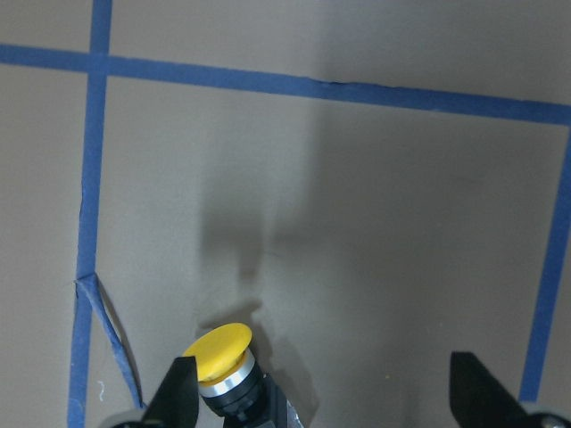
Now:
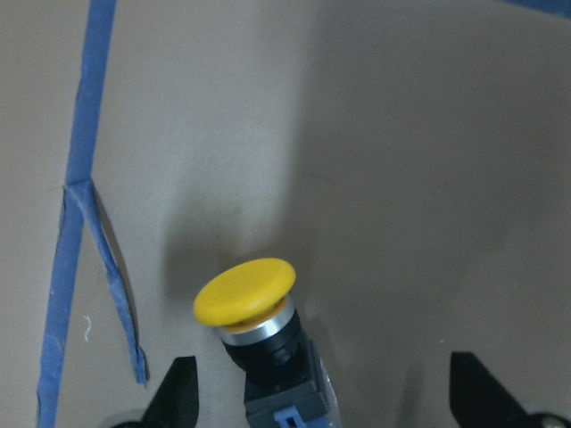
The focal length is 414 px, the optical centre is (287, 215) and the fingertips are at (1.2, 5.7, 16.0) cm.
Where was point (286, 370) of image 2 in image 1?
[250, 413]
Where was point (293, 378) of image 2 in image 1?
[256, 419]
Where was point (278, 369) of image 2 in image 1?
[244, 413]
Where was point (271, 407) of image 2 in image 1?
out of view
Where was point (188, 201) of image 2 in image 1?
[170, 282]
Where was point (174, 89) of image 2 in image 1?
[152, 200]
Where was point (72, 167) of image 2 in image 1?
[80, 265]
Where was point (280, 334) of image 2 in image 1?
[242, 385]
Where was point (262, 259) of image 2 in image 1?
[227, 324]
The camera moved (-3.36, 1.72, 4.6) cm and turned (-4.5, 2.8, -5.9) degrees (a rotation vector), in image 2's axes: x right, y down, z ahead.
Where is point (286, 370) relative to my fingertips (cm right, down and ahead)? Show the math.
Match in image 1: (250, 413)
Lens distortion: small
Corrected for the turn = (250, 413) rotated by (4.5, -2.8, 5.9) degrees = (213, 370)
Parallax in x = 213 - 286 = -73 px
Pixels from centre = 213 - 287 = -74 px
Depth = (focal length * move right - pixels from centre * move ahead) / parallax = (414 * (-3.36) - (-74) * 4.6) / (-73) = (-1391.04 - (-340.4)) / (-73) = -1050.64 / (-73) = 14.4 cm
Right of the camera = (x - centre x) * depth / focal length = (286 - 287) * 14.4 / 414 = 0.0 cm
Down from the camera = (y - centre y) * depth / focal length = (370 - 215) * 14.4 / 414 = 5.4 cm
Offset = (right, down, depth) - fingertips = (0.0, 5.4, 14.4) - (1.2, 5.7, 16.0) = (-1.2, -0.3, -1.6) cm
If I closed now, would that point be between the fingertips? yes
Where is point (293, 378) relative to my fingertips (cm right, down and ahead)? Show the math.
Match in image 1: (256, 419)
Lens distortion: small
Corrected for the turn = (256, 419) rotated by (4.5, -2.8, 5.9) degrees = (218, 376)
Parallax in x = 218 - 293 = -75 px
Pixels from centre = 218 - 287 = -69 px
Depth = (focal length * move right - pixels from centre * move ahead) / parallax = (414 * (-3.36) - (-69) * 4.6) / (-75) = (-1391.04 - (-317.4)) / (-75) = -1073.64 / (-75) = 14.3 cm
Right of the camera = (x - centre x) * depth / focal length = (293 - 287) * 14.3 / 414 = 0.2 cm
Down from the camera = (y - centre y) * depth / focal length = (378 - 215) * 14.3 / 414 = 5.6 cm
Offset = (right, down, depth) - fingertips = (0.2, 5.6, 14.3) - (1.2, 5.7, 16.0) = (-1.0, -0.1, -1.7) cm
If I closed now, would that point be between the fingertips? yes
